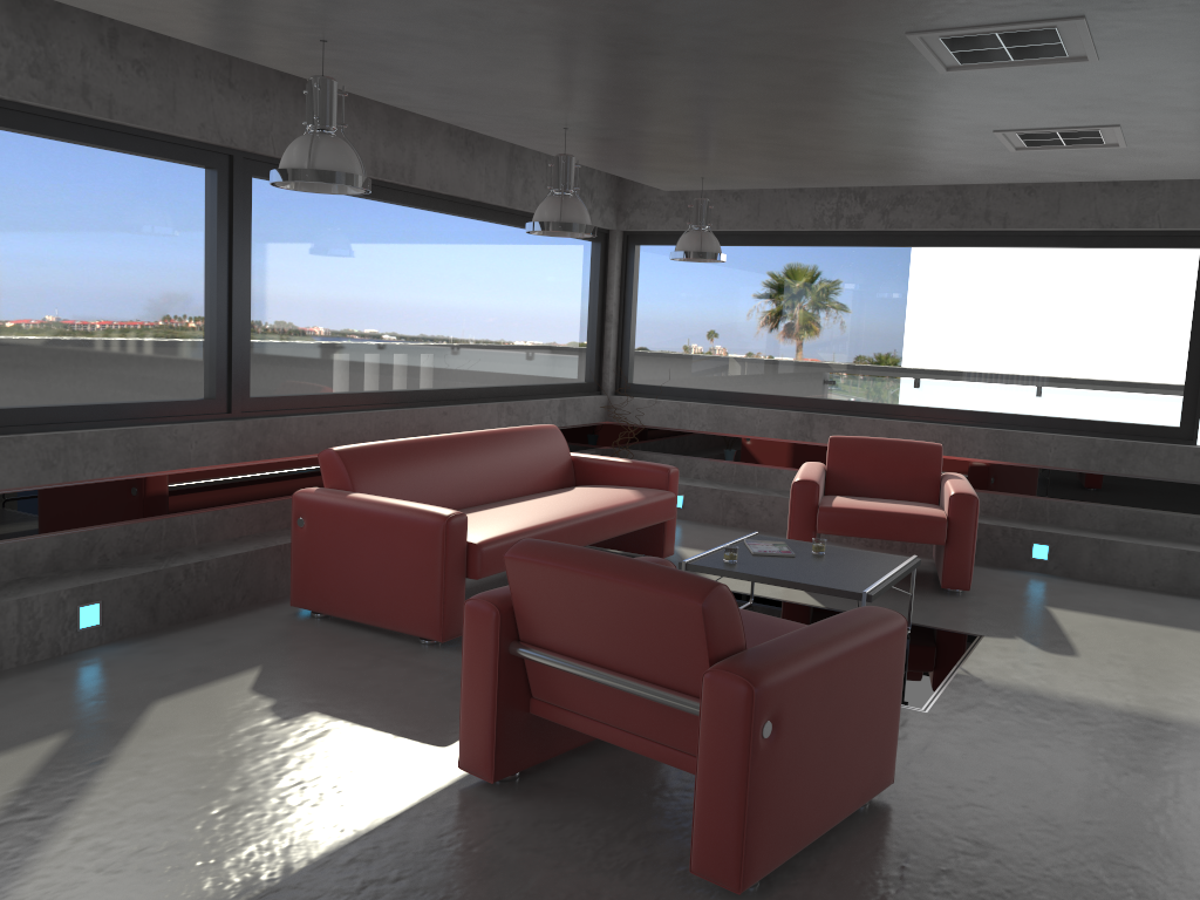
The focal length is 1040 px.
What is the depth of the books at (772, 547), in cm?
572.3
